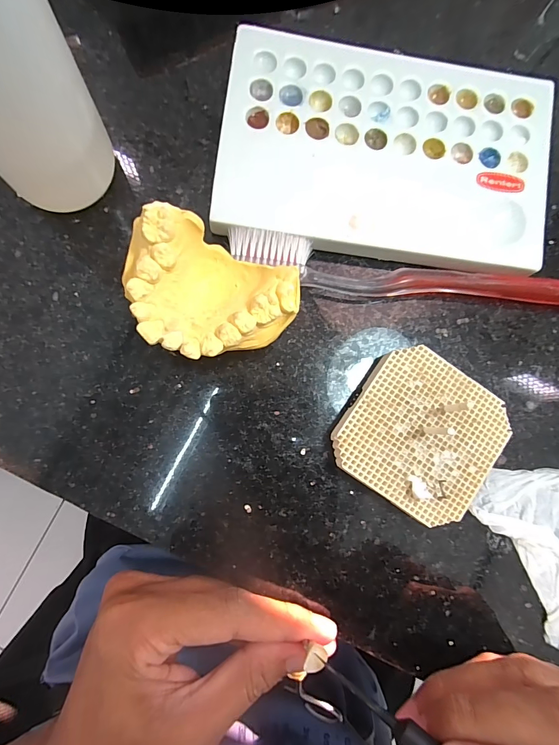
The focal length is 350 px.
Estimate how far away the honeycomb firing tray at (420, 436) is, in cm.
15.8
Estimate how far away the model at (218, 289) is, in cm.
14.2
